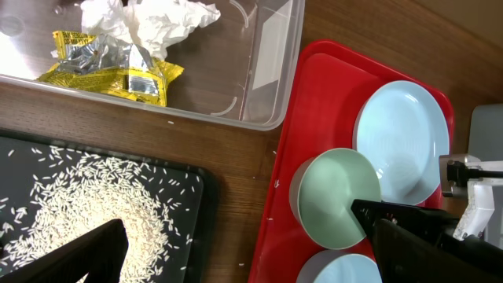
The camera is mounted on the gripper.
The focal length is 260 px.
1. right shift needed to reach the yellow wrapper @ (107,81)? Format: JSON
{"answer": false}
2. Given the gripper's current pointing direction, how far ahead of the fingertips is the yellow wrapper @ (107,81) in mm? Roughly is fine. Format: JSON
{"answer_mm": 166}
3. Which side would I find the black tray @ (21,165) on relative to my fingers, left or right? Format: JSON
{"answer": "left"}
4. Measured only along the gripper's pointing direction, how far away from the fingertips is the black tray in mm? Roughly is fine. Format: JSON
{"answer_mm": 131}
